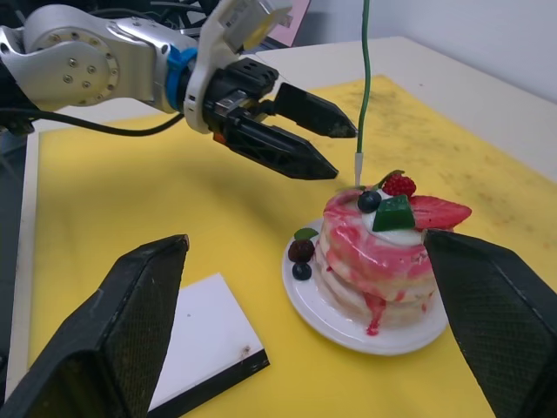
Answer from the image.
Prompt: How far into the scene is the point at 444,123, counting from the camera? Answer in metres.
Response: 0.484 metres.

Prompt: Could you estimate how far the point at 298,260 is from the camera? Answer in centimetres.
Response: 25.0 centimetres.

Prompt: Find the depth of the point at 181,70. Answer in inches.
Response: 9.4 inches.

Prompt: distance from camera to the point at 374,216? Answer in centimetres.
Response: 20.4 centimetres.

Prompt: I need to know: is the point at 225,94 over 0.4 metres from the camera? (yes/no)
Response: No.

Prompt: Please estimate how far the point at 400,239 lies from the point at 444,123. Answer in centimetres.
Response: 36.9 centimetres.

